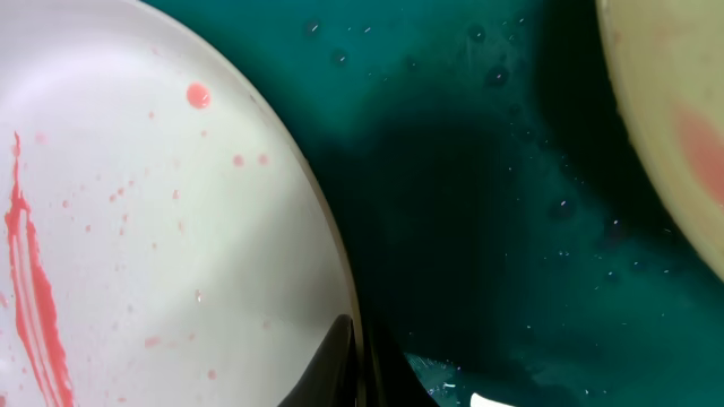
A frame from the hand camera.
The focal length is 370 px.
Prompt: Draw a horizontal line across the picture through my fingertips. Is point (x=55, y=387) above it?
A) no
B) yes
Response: A

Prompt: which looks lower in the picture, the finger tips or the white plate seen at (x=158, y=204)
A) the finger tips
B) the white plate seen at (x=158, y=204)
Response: A

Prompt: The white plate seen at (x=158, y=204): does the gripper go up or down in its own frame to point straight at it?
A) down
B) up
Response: B

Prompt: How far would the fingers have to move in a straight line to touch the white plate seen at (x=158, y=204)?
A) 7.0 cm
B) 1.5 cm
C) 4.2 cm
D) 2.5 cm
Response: A

